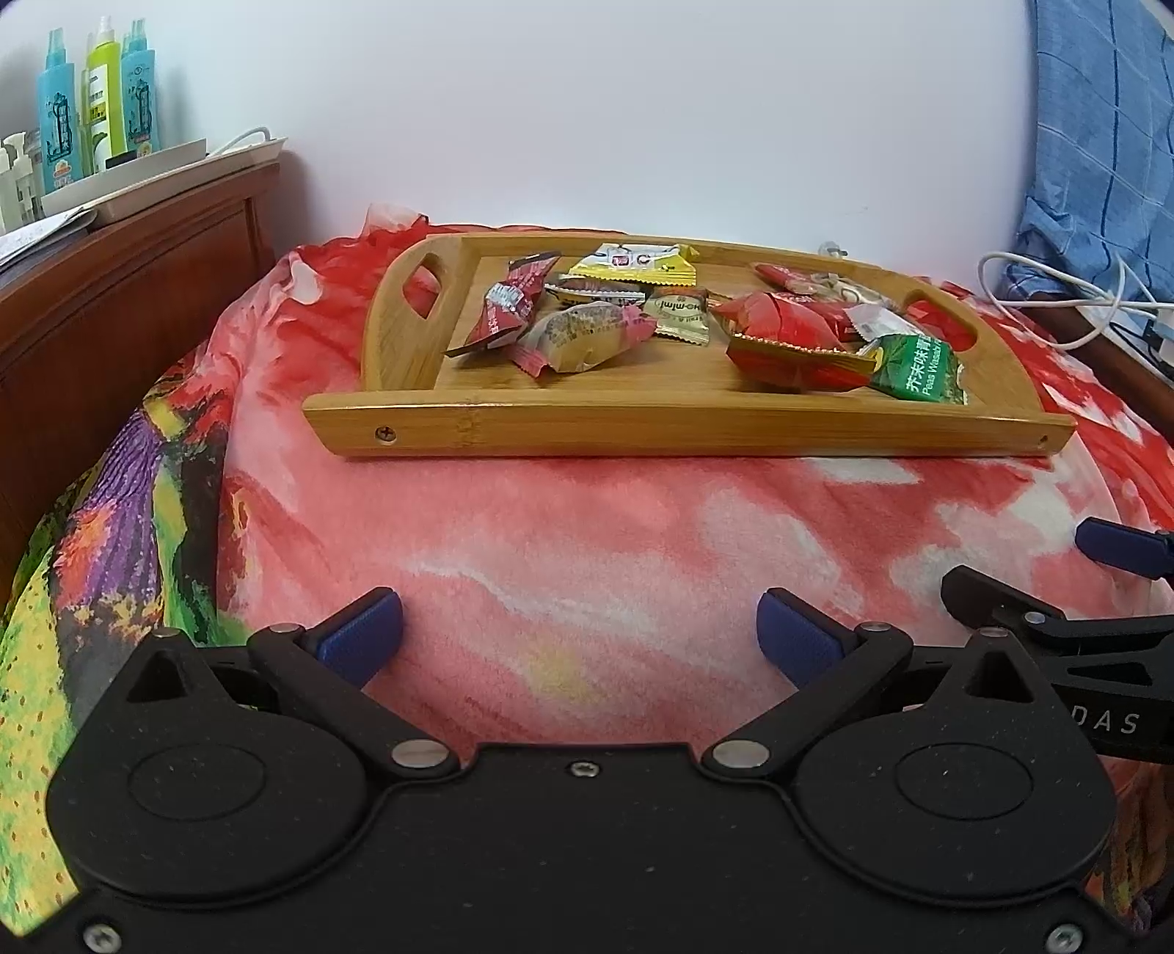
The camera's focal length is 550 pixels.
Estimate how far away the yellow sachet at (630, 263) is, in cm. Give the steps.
Physical size ≈ 6.9 cm
Opposite edges: (577, 263), (693, 265)
Apparent size = √((693 - 577)² + (265 - 263)²) = 116 px
Distance = focal length × physical size / apparent size = 550 × 6.9 / 116 = 32.7 cm
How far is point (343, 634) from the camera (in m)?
0.10
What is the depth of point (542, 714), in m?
0.13
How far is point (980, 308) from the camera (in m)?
0.50
